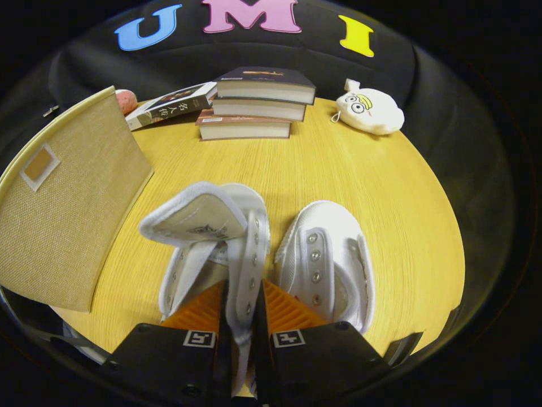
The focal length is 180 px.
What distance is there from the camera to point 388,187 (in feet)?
0.894

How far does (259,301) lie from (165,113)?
422mm

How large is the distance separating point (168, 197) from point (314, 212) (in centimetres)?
18.9

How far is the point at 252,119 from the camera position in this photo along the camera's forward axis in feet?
0.960

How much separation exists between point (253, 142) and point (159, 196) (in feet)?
0.630

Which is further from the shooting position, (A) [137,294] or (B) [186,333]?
(A) [137,294]

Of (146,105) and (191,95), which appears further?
(146,105)

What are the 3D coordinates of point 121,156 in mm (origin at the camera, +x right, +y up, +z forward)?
(-179, 70, 165)

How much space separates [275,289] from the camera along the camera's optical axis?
0.400 feet

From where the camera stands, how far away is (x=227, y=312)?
8.8cm

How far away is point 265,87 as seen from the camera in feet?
0.803

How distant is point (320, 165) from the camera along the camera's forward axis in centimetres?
28.8

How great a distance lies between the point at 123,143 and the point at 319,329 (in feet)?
0.899

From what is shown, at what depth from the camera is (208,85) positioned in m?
0.351

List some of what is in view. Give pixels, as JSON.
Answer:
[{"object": "beige fabric storage box", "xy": [65, 209]}]

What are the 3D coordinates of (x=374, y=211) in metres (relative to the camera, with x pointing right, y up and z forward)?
(0.149, -0.011, 0.238)

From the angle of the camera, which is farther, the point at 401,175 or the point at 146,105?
the point at 146,105

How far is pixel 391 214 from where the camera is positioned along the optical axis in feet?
0.774
